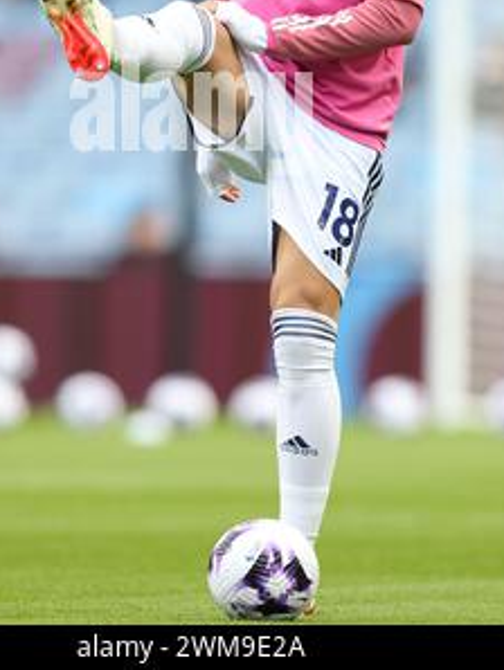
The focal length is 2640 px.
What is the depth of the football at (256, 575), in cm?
646.1
